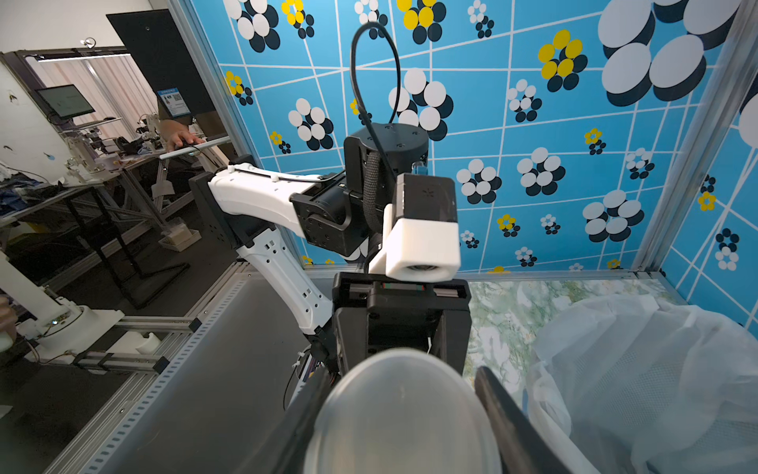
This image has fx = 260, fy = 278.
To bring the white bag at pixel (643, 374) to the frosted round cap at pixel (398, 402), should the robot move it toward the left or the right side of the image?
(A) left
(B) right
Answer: A
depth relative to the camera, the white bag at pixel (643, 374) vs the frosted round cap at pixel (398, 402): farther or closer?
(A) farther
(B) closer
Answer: A
